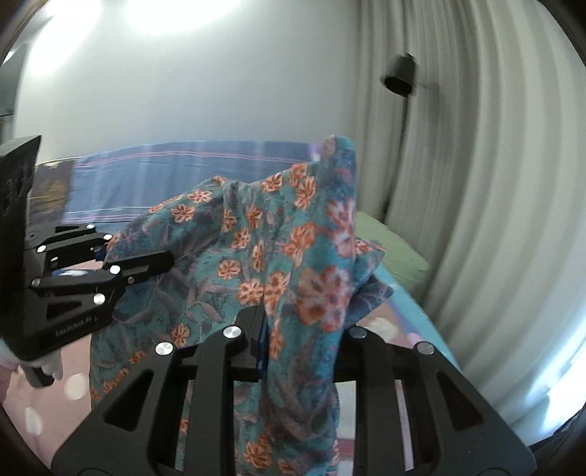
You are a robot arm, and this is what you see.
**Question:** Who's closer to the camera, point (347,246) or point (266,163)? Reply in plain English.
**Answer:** Point (347,246), by the look of it.

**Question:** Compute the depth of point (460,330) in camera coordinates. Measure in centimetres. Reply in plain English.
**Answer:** Somewhere near 58.7 cm.

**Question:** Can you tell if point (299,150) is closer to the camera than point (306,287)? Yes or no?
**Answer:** no

